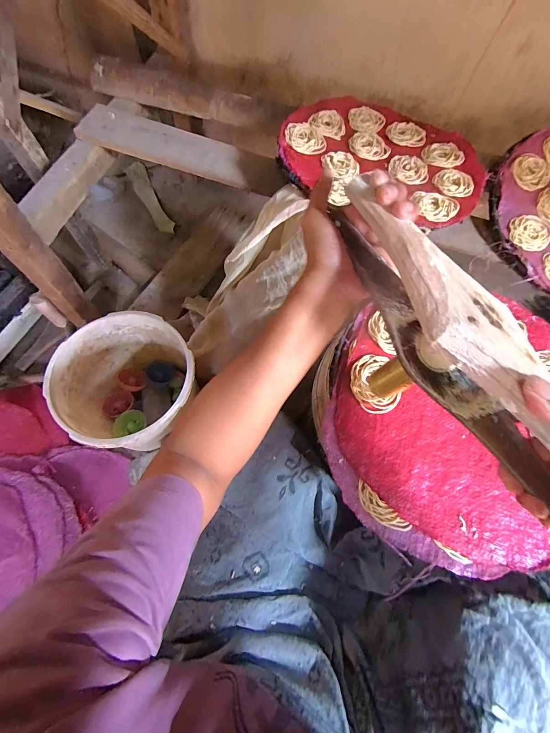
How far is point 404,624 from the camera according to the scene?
38.1cm

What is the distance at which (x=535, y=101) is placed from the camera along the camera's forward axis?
703 mm

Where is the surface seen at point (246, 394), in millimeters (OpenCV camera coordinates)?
(-27, 27, 304)

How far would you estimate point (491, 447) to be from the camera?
0.249 m

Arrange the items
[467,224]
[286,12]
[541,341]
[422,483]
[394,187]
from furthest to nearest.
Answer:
[286,12]
[467,224]
[541,341]
[422,483]
[394,187]

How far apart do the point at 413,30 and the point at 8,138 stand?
0.842m

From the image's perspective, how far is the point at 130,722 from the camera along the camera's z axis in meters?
0.160

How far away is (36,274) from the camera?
55.3 centimetres

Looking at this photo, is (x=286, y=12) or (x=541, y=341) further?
(x=286, y=12)

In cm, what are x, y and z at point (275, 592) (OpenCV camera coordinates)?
(0.0, 29.2, 41.1)

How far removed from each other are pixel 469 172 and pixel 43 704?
771mm

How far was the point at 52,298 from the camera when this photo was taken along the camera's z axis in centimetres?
64.2

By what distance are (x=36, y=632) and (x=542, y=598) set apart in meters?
0.438

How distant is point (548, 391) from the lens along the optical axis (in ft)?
0.633

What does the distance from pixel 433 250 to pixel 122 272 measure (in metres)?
0.902

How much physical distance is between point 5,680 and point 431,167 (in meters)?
0.745

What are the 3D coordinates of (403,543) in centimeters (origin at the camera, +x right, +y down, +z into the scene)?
(13.3, 18.3, 32.9)

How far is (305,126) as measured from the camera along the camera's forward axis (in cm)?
55.7

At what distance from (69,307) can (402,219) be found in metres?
0.681

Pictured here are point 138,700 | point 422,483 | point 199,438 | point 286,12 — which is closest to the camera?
point 138,700

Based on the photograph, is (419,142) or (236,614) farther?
(419,142)

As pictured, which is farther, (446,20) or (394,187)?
(446,20)

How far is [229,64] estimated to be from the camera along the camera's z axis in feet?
2.772
